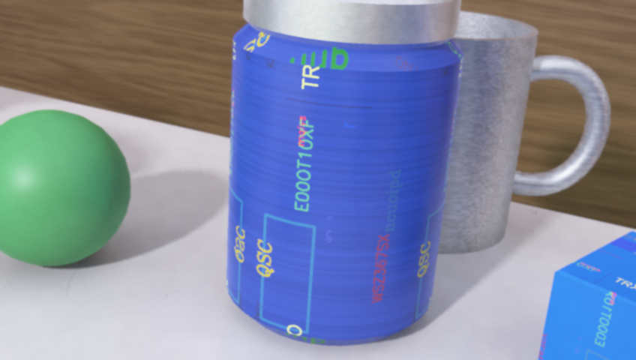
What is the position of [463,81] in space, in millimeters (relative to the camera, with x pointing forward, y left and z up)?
(306, -55, 37)

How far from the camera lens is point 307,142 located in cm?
23.4

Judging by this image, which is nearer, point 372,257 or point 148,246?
point 372,257

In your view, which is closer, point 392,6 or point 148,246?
point 392,6

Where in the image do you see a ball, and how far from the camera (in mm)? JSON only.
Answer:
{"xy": [59, 187], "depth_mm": 271}

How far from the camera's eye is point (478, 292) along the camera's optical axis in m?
0.304

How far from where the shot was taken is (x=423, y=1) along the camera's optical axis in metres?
0.227

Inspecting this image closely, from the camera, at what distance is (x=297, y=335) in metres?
0.257

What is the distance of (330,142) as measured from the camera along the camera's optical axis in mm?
232

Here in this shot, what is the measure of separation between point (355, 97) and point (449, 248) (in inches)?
4.87

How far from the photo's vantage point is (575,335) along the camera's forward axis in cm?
24.2

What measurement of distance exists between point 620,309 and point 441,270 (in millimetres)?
97

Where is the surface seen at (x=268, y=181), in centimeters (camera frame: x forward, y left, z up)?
(24.4, 1.5, 0.0)

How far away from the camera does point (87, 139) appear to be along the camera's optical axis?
282mm

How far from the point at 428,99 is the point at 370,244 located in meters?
0.047

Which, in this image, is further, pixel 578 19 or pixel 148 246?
pixel 578 19

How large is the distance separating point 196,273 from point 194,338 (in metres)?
0.045

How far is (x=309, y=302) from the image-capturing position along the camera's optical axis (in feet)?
0.825
